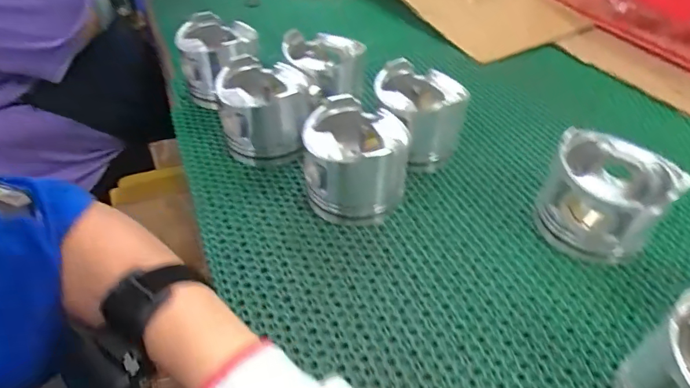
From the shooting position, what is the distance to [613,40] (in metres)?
0.862

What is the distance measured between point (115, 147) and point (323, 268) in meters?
0.594

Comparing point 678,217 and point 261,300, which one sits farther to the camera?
point 678,217

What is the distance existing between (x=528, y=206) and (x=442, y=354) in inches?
9.07

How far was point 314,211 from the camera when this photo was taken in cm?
50.7

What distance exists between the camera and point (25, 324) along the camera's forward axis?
26.0cm

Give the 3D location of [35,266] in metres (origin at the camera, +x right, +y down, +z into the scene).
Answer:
(-0.179, 0.042, 0.259)

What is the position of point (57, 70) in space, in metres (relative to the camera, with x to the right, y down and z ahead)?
(-0.426, -0.183, 0.666)

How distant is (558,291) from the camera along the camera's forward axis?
439 millimetres

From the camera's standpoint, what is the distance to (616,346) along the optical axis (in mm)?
399

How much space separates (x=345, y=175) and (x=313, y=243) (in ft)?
0.267

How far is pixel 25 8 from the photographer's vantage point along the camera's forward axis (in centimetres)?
60.5

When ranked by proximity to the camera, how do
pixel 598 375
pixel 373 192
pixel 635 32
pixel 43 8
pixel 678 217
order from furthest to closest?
1. pixel 635 32
2. pixel 43 8
3. pixel 678 217
4. pixel 373 192
5. pixel 598 375

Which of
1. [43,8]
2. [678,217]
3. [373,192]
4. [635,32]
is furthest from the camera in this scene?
[635,32]

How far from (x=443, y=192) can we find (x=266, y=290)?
0.787ft

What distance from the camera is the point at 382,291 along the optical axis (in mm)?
433

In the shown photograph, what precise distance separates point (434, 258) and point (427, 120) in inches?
6.16

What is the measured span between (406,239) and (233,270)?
0.182m

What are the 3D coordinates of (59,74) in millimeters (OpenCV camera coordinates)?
(-426, -179, 672)

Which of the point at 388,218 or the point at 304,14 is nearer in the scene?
the point at 388,218

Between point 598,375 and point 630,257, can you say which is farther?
point 630,257

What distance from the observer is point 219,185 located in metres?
0.533

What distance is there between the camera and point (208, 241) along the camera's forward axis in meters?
0.469
